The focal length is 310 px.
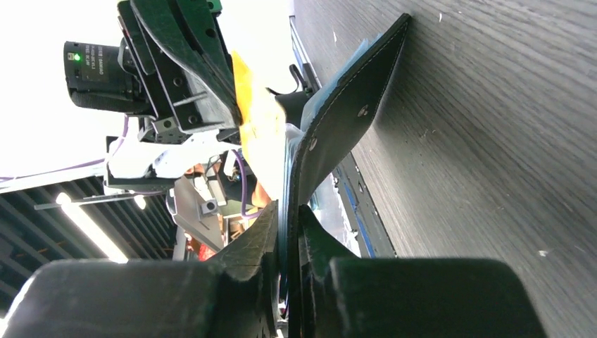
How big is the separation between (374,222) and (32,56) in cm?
77.0

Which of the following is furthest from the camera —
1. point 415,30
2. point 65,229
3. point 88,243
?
point 88,243

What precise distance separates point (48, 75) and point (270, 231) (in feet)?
2.635

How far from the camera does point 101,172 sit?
85.0 centimetres

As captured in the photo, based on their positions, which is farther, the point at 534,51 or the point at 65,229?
the point at 65,229

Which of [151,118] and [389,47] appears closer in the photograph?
[389,47]

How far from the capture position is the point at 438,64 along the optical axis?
0.431 ft

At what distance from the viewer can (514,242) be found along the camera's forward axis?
0.105 meters

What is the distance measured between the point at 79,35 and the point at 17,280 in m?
2.601

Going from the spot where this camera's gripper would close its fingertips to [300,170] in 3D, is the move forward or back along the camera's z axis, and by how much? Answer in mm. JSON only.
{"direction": "back", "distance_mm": 31}

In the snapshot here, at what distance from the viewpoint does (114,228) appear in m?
3.471

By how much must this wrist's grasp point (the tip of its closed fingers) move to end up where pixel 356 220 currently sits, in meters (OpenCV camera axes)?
(0.075, 0.037, 0.203)

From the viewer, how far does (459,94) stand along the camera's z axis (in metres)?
0.121

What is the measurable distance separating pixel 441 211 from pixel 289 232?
0.299 feet

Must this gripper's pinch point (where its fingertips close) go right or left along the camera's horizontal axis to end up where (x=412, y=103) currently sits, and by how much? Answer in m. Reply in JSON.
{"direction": "right", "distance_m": 0.067}

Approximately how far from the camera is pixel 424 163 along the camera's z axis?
163 mm

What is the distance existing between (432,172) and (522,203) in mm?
58

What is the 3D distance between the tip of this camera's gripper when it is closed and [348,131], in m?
0.062

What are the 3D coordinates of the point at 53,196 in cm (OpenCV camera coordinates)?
(-216.8, 21.5, 271.1)

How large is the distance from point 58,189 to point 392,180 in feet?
11.164

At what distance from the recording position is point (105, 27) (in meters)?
0.615

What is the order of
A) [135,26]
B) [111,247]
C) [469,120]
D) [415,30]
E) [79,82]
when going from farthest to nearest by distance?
[111,247] → [79,82] → [135,26] → [415,30] → [469,120]

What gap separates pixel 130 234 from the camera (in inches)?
145.85

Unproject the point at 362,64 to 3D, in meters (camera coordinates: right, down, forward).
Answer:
(0.032, -0.052, 0.145)

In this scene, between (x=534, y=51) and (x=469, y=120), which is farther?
(x=469, y=120)

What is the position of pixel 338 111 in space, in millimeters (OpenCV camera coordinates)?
(22, -30, 151)

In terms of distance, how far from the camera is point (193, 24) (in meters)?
0.214
